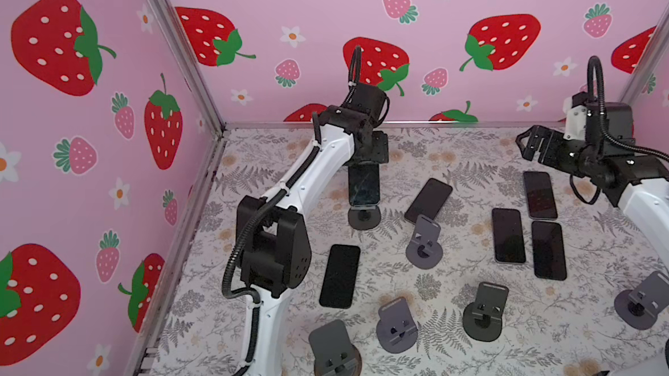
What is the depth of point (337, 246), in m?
0.98
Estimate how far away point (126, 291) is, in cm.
85.6
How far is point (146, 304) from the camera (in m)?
0.93
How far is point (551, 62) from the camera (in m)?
1.12
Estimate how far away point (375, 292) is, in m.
0.91
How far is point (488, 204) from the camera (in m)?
1.06
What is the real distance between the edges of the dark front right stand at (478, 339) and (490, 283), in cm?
14.5
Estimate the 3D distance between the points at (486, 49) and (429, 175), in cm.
36.2
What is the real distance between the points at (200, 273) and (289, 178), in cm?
49.4
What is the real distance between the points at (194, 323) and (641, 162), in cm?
88.8
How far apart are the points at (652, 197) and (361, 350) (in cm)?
59.7
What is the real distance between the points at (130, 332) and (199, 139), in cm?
54.4
